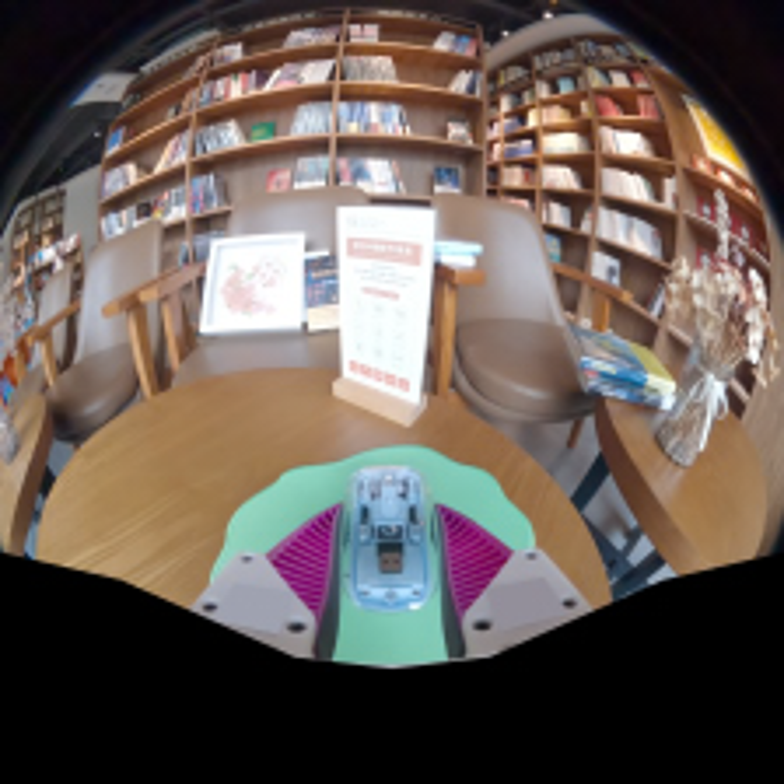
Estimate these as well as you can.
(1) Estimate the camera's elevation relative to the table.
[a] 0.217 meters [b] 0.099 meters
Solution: a
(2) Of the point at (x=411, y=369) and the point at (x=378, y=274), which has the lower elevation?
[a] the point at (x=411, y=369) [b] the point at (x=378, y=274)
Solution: a
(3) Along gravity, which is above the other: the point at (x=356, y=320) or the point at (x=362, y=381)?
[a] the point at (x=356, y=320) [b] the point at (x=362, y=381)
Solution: a
